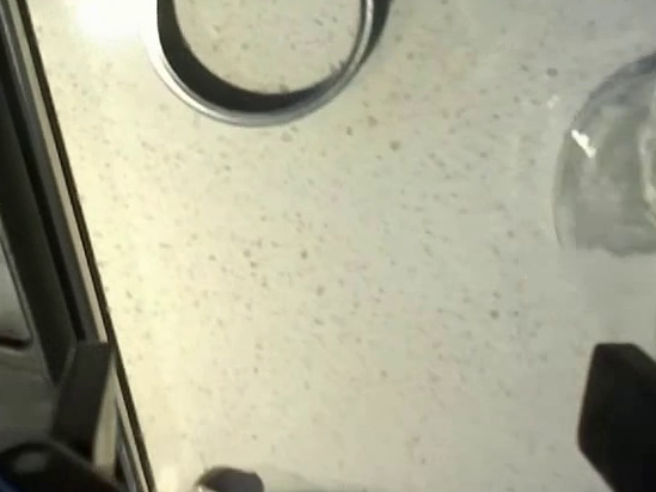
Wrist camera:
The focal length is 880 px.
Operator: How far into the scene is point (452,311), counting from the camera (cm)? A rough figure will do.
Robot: 40 centimeters.
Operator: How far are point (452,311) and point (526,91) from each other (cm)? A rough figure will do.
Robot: My estimate is 10 centimeters.
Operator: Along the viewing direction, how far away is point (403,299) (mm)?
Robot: That's 398 millimeters.
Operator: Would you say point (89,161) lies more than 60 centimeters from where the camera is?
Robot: no
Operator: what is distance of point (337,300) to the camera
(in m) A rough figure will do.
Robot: The depth is 0.40 meters.
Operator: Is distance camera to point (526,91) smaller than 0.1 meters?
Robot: no
